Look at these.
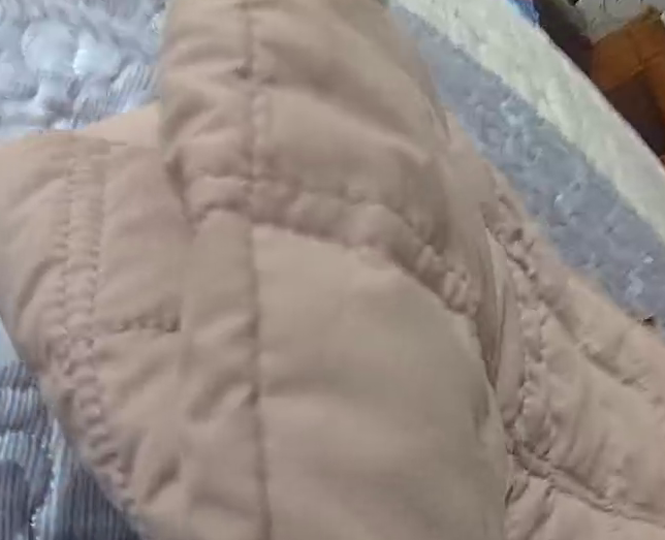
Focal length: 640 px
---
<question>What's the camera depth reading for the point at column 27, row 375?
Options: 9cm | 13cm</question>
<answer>13cm</answer>
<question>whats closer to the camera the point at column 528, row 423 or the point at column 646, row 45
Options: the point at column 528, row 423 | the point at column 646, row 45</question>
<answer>the point at column 528, row 423</answer>
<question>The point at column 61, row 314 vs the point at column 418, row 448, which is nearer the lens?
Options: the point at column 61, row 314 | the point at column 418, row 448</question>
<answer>the point at column 418, row 448</answer>
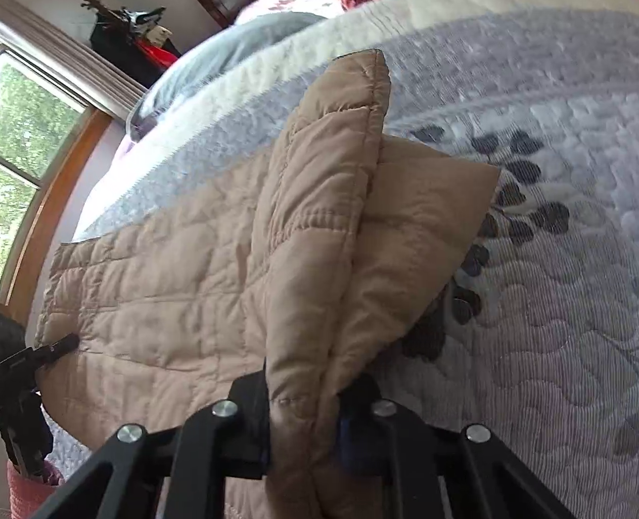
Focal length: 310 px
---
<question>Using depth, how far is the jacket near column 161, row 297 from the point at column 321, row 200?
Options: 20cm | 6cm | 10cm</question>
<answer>20cm</answer>
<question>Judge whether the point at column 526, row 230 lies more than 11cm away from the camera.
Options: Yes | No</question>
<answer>Yes</answer>
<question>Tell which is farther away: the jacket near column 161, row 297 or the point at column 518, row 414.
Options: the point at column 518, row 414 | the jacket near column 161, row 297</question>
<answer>the jacket near column 161, row 297</answer>
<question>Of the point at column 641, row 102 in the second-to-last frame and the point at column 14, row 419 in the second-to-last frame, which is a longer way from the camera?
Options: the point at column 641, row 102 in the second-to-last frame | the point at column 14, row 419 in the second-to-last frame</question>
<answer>the point at column 641, row 102 in the second-to-last frame</answer>
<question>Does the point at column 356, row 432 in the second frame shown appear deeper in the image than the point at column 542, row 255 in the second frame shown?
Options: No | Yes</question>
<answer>No</answer>
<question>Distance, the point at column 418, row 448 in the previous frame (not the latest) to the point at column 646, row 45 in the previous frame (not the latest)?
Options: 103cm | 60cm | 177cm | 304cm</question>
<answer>304cm</answer>
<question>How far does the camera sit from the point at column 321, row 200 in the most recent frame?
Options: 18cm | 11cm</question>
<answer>11cm</answer>
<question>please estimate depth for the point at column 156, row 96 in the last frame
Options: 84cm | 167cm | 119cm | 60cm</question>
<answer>84cm</answer>
